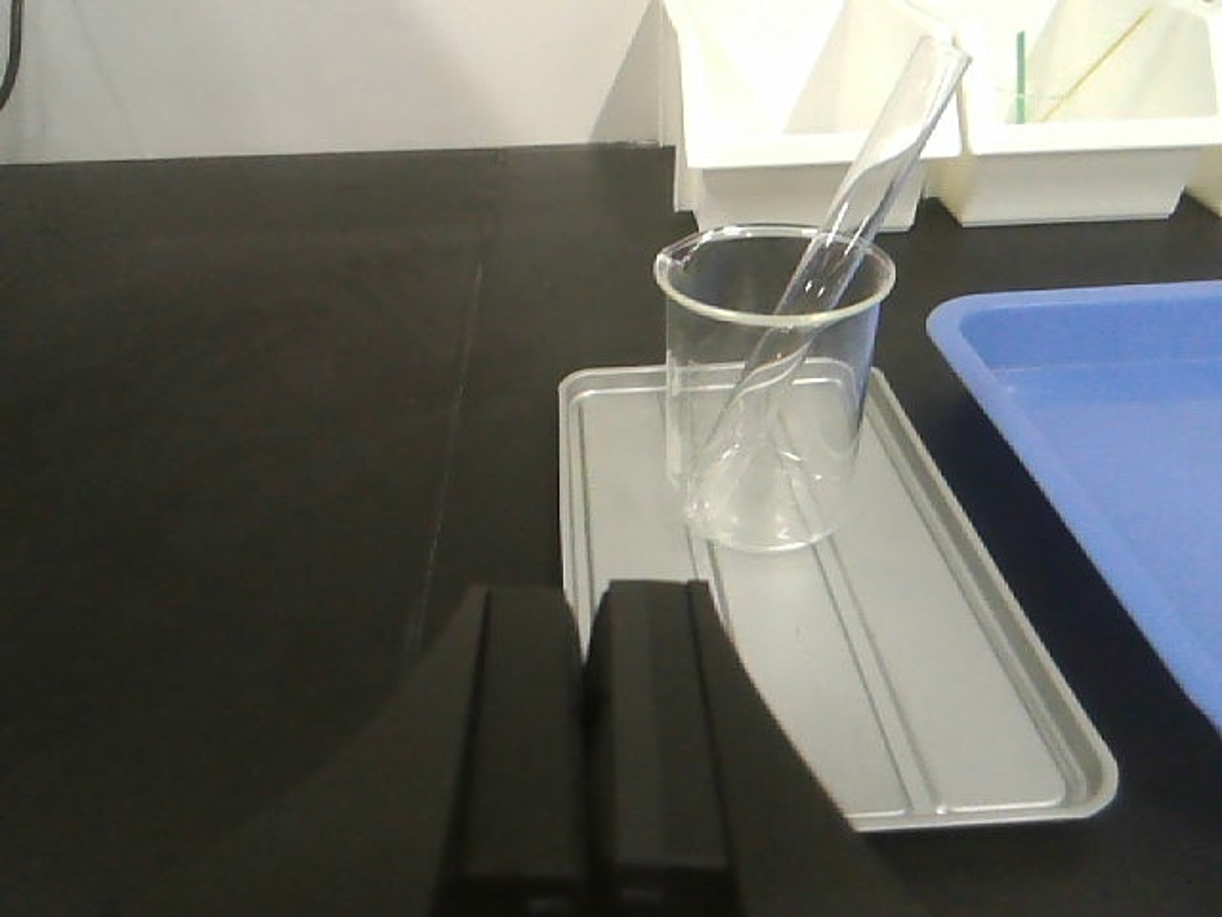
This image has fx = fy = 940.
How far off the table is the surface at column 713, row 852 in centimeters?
Its height is 16.7 centimeters.
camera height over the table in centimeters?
It's 23.1 centimeters up.
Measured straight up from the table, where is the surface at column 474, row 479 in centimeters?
Its height is 0.0 centimeters.
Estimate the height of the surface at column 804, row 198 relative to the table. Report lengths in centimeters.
Its height is 2.6 centimeters.
